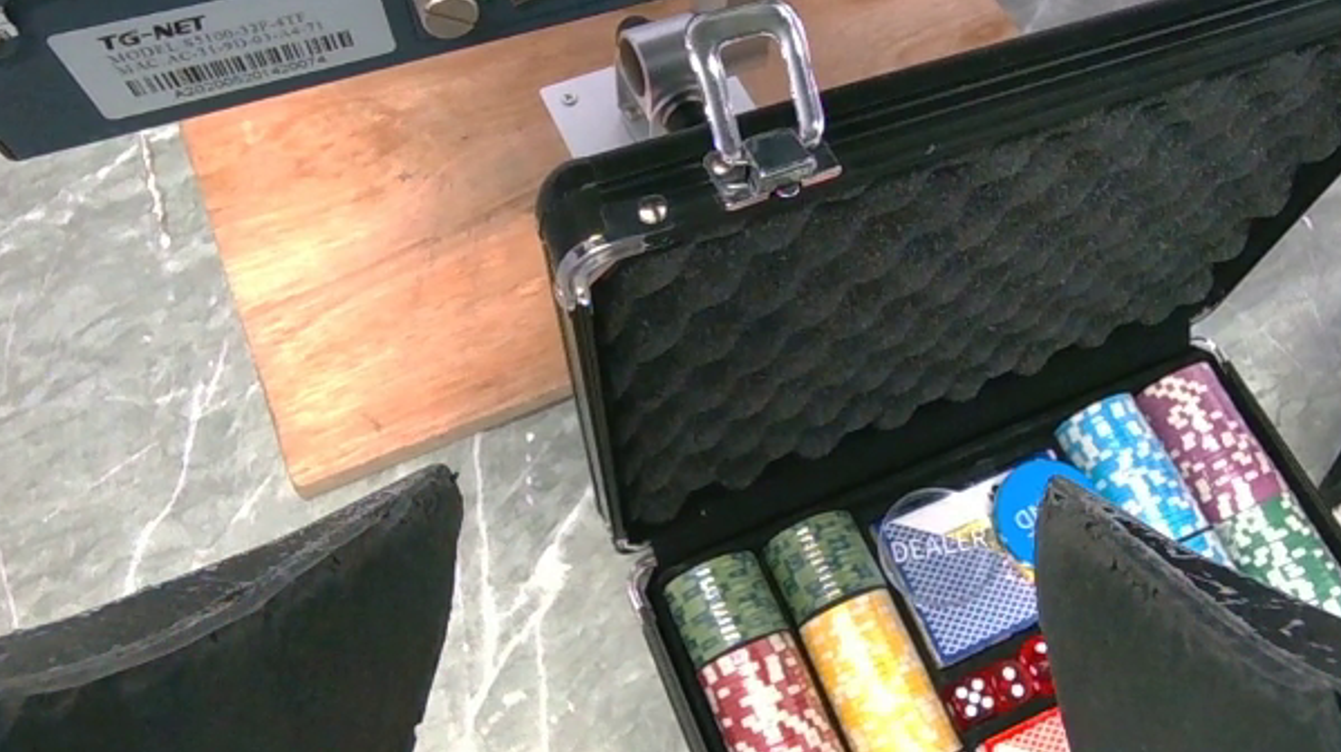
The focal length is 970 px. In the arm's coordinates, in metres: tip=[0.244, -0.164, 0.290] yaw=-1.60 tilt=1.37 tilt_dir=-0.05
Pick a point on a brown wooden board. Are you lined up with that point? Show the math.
Brown wooden board: at (399, 262)
Spot straight below the gripper: (683, 721)
Offset right in the picture ≈ -0.147 m
Offset up in the picture ≈ 0.205 m
Picture right, in the arm's axes = (cos(yaw), sin(yaw)) = (cos(-1.60), sin(-1.60)) = (-0.029, -1.000)
Picture up, in the arm's axes = (-sin(yaw), cos(yaw)) = (1.000, -0.029)
Move = offset right · picture right + offset up · picture up = -0.147 · (-0.029, -1.000) + 0.205 · (1.000, -0.029) = (0.209, 0.141) m
Target = tip + move = (0.244, -0.164) + (0.209, 0.141) = (0.453, -0.023) m
Length of the move = √(0.209² + 0.141²) = 0.252 m
Lined up (within 0.02 m)? 0.252 ≥ 0.02, so no
